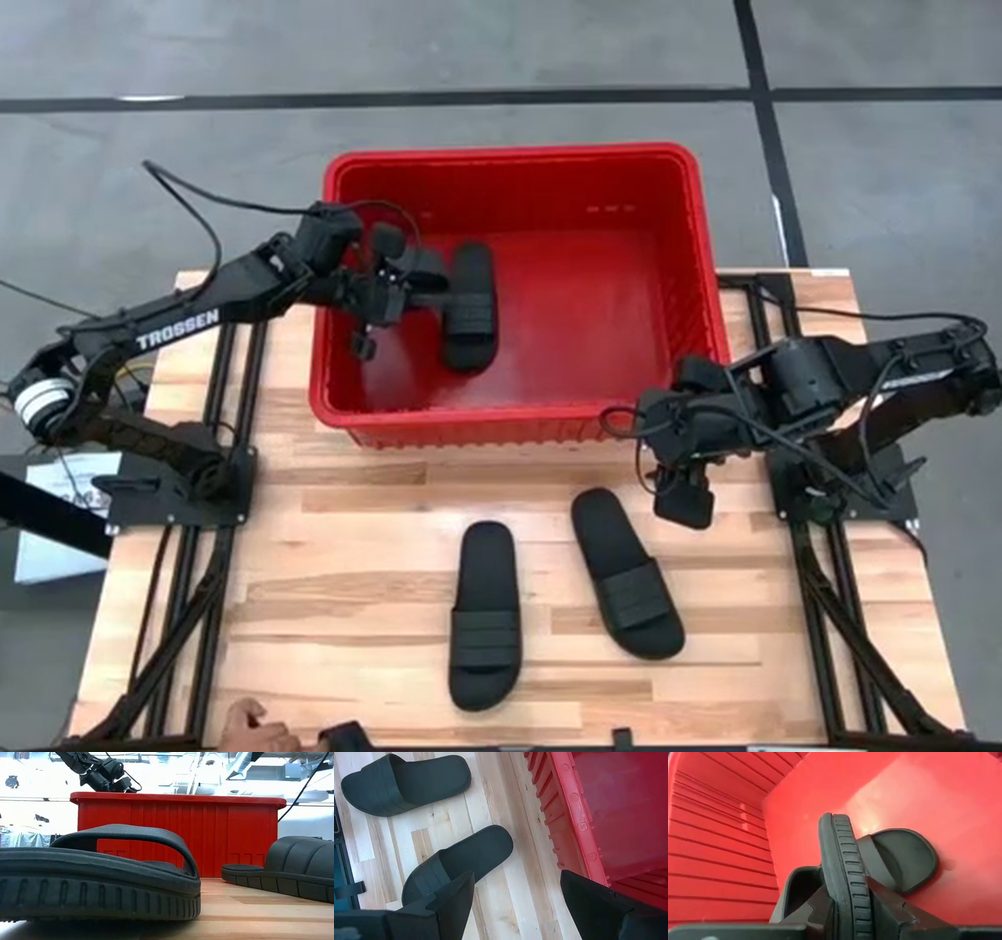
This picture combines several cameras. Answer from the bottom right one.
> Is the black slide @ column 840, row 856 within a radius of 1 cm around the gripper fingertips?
Nope.
